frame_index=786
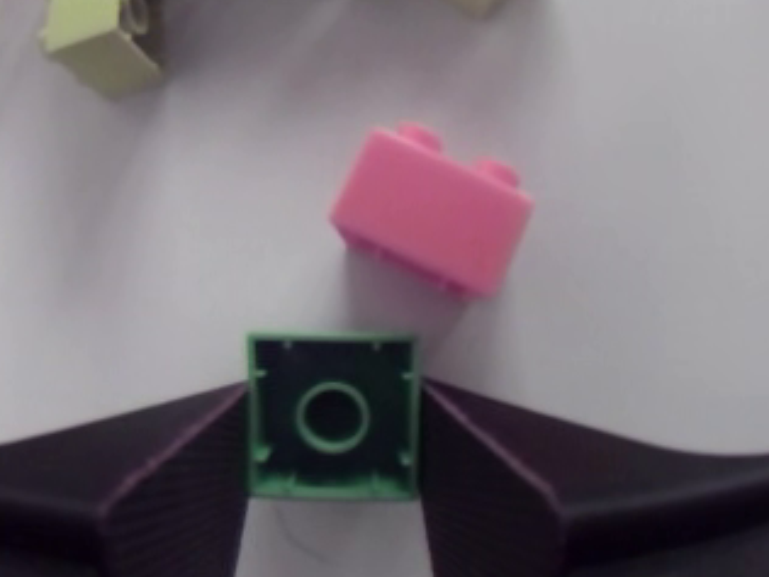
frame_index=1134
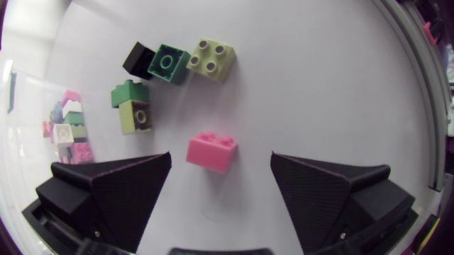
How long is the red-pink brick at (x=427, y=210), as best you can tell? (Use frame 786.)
0.031 meters.
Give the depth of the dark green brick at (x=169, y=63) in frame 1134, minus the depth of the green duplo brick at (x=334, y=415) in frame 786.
0.044 meters.
